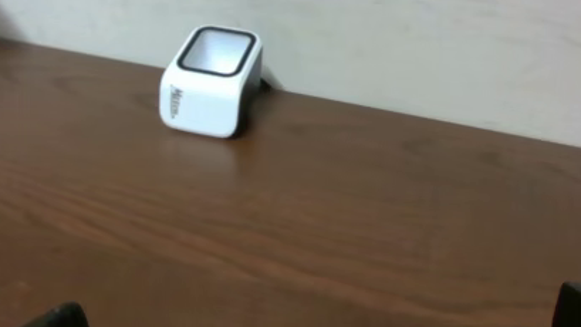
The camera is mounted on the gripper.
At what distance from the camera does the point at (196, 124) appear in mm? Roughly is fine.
494
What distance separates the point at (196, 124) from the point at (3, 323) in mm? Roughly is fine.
263
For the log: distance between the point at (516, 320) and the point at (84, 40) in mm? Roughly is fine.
638
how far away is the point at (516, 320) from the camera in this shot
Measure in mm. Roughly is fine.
314
